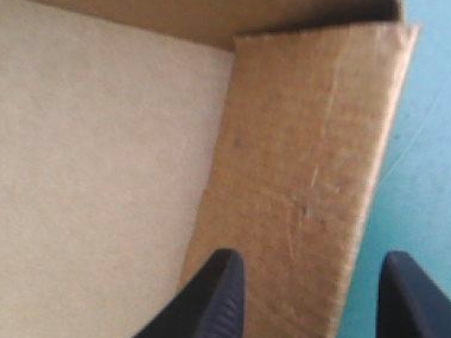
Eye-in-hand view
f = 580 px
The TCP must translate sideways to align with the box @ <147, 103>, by 0.068 m to the left.
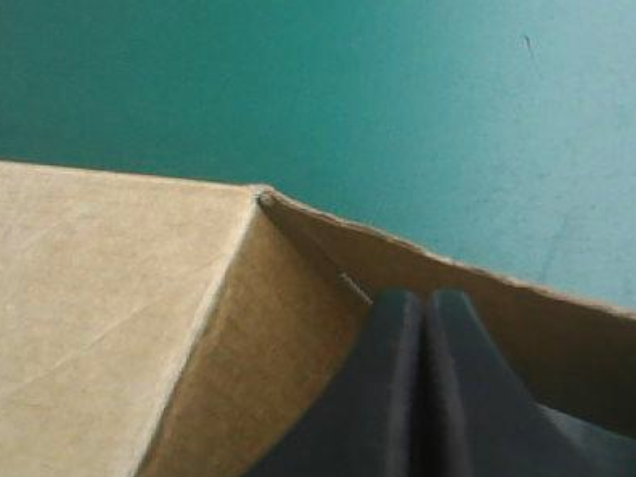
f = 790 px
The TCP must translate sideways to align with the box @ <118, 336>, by 0.062 m to the left.
